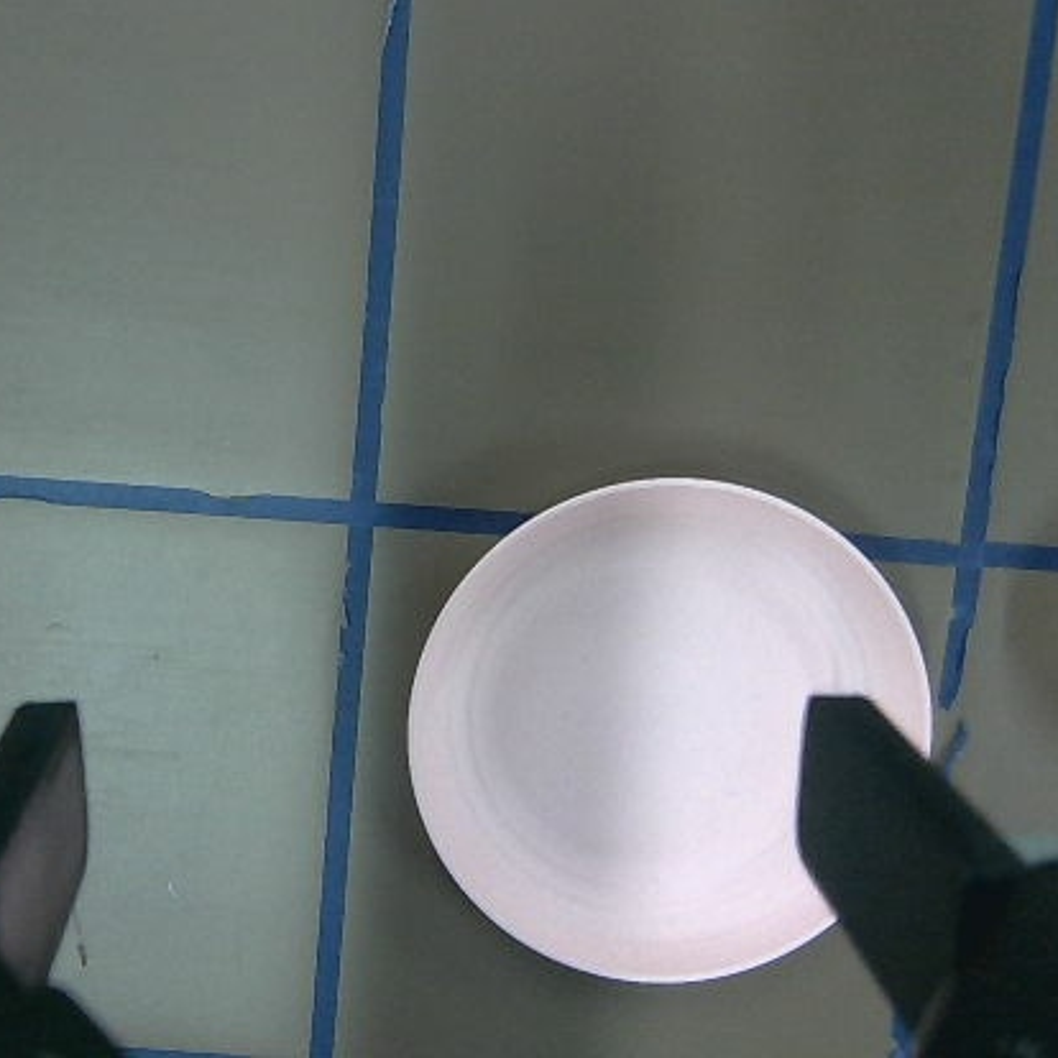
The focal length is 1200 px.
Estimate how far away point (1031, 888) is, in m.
0.104
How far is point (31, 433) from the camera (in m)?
0.472
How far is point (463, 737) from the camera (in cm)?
47.6
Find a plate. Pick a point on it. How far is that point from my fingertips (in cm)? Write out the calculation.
Where the fingertips would meet: pixel (439, 730), depth ≈ 15.9 cm
Plate: pixel (619, 673), depth ≈ 47.7 cm
Ahead = object depth - fingertip depth = 47.7 - 15.9 = 31.8 cm
Right of the fingertips ≈ 9.5 cm
Down from the fingertips ≈ 5.4 cm
Straight-line distance = √(ahead² + right² + down²) = √(31.8² + 9.5² + 5.4²) = 33.6 cm
